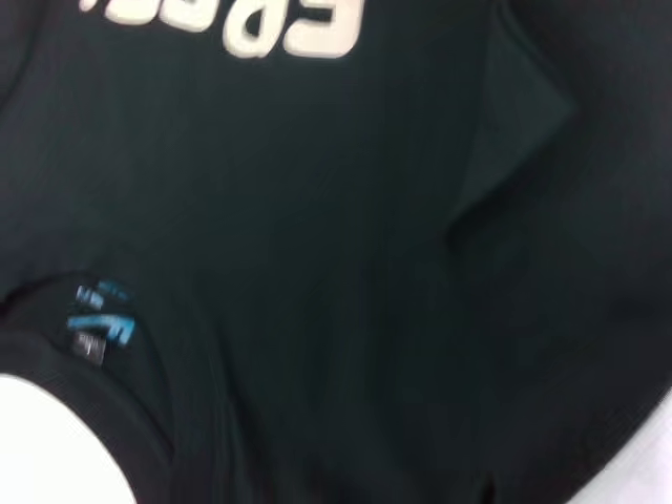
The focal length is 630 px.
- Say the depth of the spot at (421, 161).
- About 238 millimeters
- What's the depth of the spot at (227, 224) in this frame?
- About 275 millimeters
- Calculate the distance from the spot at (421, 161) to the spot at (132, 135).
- About 152 millimeters
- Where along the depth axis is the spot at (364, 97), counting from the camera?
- About 254 millimeters
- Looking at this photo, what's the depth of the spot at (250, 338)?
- About 259 millimeters
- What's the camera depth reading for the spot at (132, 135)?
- About 311 millimeters
